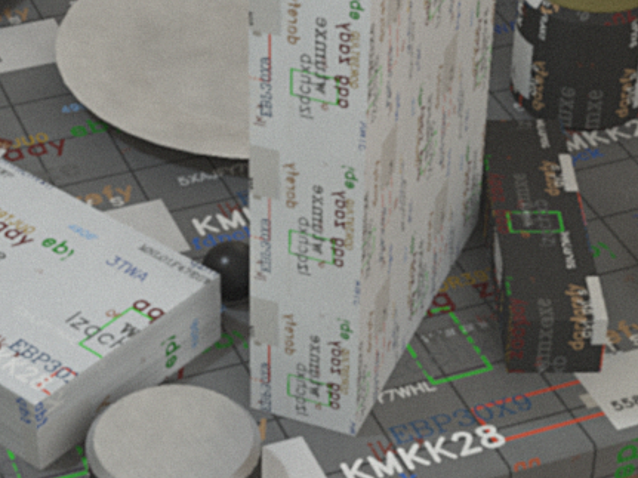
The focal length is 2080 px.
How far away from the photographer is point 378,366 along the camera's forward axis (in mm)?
1063

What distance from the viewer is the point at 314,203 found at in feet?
3.202

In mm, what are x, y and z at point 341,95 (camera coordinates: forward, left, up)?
(935, -10, 64)

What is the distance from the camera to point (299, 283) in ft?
3.306

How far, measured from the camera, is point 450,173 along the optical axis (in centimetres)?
111.3

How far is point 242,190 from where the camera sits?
1224 mm

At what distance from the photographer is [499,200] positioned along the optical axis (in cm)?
115.6

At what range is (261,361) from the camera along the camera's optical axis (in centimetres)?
104.7

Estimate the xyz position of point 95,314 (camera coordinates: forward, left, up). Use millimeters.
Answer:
(1057, 114, -39)

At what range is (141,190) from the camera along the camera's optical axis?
1.222 meters

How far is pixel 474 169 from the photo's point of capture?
1163mm
